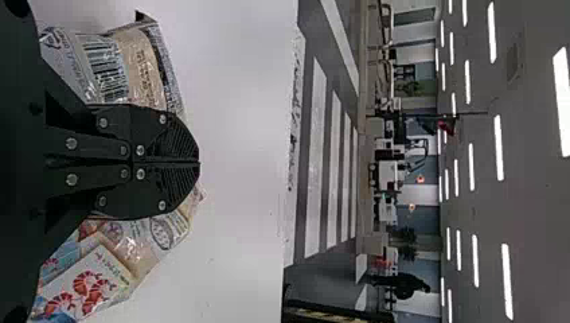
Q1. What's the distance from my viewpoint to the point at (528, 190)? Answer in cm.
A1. approx. 429.8cm

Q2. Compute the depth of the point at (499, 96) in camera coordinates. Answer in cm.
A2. approx. 555.3cm

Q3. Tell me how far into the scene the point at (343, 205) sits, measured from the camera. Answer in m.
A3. approx. 4.902m

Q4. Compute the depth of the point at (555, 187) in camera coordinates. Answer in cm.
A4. approx. 355.6cm

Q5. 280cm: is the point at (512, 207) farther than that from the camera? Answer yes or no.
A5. yes

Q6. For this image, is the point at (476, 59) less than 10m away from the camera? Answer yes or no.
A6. yes

